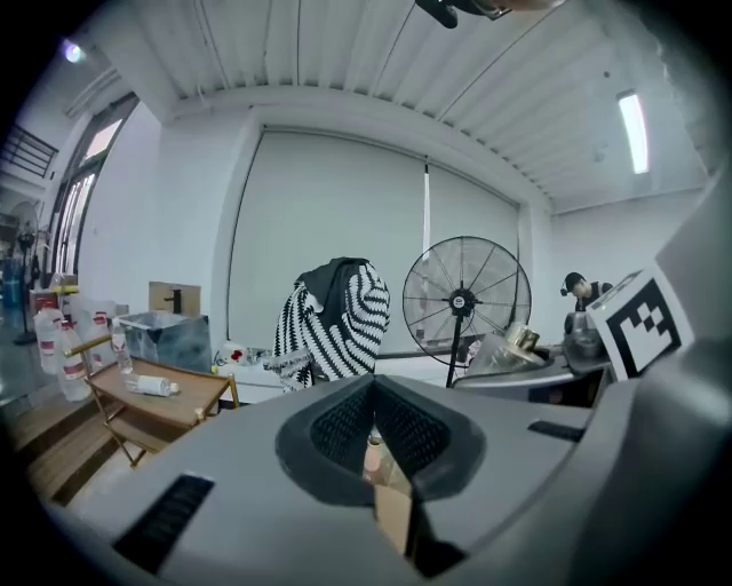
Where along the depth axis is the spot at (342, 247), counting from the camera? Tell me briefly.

The z-distance from the camera to the spot at (342, 247) is 146.4 cm.

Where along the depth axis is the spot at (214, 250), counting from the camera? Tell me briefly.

The z-distance from the camera to the spot at (214, 250) is 109.1 cm.

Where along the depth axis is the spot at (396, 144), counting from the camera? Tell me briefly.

The z-distance from the camera to the spot at (396, 144) is 143.1 cm.

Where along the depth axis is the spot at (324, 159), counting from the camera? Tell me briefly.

The z-distance from the camera to the spot at (324, 159) is 142.6 cm.

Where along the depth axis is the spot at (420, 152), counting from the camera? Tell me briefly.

The z-distance from the camera to the spot at (420, 152) is 150.6 cm.

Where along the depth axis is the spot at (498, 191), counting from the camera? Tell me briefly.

The z-distance from the camera to the spot at (498, 191) is 189.5 cm.

